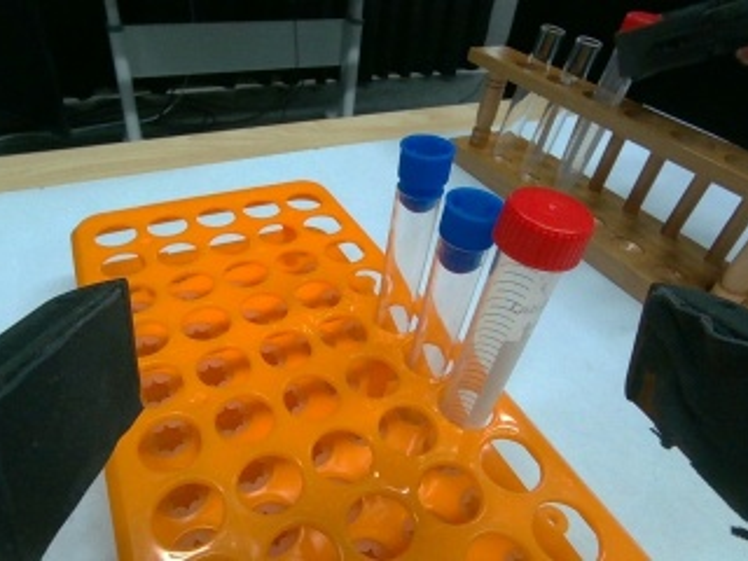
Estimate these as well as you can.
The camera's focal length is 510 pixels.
Measure how far the red cap at (543, 232) and the wooden rack at (641, 251) are from each other. Answer in centimetres. Number only. -> 24.4
The red cap at (543, 232) is how far from the camera? Answer in centimetres. Number only. -> 11.2
The orange plastic rack at (291, 459) — depth? Answer in centimetres. Number only. -> 14.6
Judging by the image, how wide do you think the red cap at (543, 232) is? Answer in centimetres. Number only. -> 1.9
Distance of the wooden rack at (641, 251) from the lens? Answer in centimetres. Number only. -> 31.0
